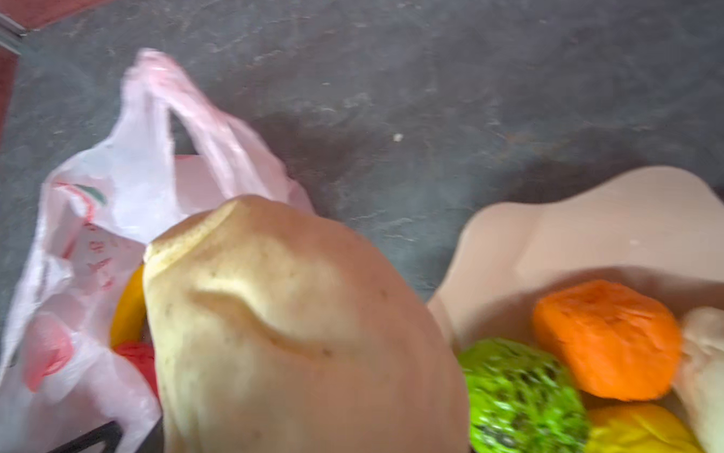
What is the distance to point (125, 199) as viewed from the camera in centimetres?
24.7

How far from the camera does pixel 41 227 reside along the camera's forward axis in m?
0.24

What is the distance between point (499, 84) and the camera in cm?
33.8

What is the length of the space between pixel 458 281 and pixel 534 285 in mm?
58

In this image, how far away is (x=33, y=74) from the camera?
51.4cm

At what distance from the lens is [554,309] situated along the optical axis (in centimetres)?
25.8

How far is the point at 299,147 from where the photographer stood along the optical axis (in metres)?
0.37

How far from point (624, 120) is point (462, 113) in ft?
0.37

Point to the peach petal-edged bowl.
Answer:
(568, 236)

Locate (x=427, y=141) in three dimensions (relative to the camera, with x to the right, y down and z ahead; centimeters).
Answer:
(5.6, -7.3, 34.4)

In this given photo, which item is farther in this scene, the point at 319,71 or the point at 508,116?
the point at 319,71

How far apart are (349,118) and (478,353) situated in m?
0.23

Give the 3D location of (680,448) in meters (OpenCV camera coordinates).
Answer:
(0.160, 0.106, 0.228)

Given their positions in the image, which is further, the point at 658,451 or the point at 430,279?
the point at 430,279

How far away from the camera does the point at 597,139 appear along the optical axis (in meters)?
0.32

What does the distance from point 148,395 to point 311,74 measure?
0.33 meters

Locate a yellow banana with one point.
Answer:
(128, 307)

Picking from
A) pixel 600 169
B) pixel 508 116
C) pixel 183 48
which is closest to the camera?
pixel 600 169

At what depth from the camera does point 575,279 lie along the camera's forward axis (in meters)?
0.28

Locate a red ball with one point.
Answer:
(136, 354)
